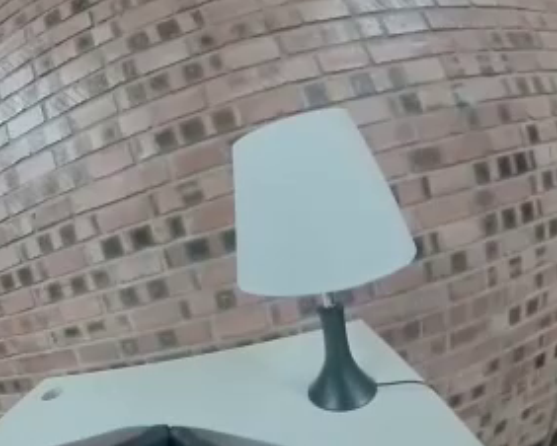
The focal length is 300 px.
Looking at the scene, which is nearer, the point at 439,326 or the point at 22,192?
the point at 22,192

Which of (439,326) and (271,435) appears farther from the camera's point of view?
(439,326)

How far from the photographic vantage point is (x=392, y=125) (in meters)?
0.638

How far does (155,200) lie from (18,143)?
375 millimetres

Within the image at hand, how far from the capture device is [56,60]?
52.6 centimetres

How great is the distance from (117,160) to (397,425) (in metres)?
0.649

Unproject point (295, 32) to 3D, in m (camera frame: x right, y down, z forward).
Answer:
(0.055, -0.395, 0.606)

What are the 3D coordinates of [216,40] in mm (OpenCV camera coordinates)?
(-106, -384, 583)

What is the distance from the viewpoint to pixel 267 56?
1.965ft

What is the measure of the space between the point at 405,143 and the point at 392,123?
4.8 centimetres

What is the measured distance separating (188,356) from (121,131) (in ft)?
1.690

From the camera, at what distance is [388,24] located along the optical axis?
0.634 metres

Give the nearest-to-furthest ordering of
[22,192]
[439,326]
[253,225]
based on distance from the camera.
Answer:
1. [253,225]
2. [22,192]
3. [439,326]

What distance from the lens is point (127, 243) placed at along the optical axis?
568 millimetres

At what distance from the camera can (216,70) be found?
584 millimetres

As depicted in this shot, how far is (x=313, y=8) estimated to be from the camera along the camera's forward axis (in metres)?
0.610

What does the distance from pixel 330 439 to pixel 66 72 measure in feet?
2.732

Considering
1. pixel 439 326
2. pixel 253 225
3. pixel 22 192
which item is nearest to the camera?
pixel 253 225

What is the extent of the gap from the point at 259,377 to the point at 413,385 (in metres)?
0.239

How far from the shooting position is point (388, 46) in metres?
0.635

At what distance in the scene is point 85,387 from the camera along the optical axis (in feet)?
1.582

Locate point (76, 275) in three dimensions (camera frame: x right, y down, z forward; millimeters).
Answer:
(-443, 110, 550)

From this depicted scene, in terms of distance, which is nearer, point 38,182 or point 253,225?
point 253,225
